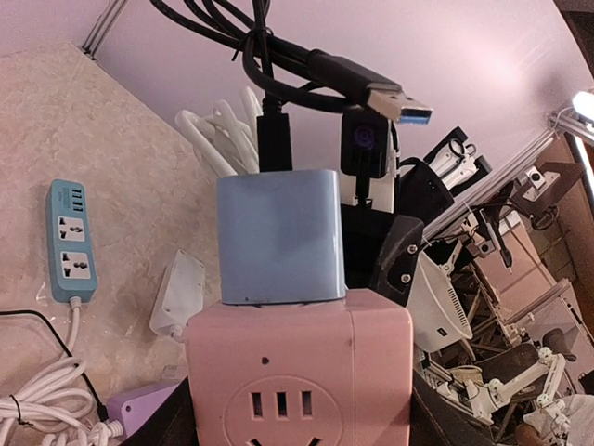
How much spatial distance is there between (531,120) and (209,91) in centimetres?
83.7

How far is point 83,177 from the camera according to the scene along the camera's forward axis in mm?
417

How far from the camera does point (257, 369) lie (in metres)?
0.074

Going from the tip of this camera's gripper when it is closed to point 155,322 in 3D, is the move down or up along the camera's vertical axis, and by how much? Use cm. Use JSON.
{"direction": "down", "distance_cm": 6.3}

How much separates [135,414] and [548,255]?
17.522ft

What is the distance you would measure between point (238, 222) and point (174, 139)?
655 millimetres

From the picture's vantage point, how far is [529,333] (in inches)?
109.09

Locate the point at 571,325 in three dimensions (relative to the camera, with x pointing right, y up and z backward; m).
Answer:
(2.865, -1.070, -2.483)

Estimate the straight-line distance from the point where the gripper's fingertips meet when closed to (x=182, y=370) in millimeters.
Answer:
326

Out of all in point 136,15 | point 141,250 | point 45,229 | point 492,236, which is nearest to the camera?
point 45,229

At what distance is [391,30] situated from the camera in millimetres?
627

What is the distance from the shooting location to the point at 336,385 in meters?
0.073

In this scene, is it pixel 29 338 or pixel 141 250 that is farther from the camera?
pixel 141 250

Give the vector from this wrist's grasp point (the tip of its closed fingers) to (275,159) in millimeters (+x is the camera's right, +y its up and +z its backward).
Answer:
(-9, 73, -20)

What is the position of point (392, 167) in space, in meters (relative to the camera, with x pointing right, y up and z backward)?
(0.073, 0.043, -0.244)

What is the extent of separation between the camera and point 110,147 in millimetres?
499

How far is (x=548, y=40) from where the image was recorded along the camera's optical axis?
0.574m

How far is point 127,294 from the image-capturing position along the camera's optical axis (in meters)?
0.367

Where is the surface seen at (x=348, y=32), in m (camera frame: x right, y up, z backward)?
(0.112, 0.423, -0.637)

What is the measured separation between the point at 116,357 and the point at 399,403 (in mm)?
338

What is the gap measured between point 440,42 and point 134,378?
842mm

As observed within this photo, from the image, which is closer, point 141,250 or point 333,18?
point 141,250

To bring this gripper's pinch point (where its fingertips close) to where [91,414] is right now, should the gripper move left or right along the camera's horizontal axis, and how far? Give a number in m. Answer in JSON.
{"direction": "left", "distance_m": 0.203}

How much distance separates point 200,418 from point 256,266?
0.045 metres

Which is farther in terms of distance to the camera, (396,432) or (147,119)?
(147,119)

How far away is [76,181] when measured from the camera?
0.400 meters

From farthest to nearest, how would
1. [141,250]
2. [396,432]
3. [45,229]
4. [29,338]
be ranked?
[141,250] → [45,229] → [29,338] → [396,432]
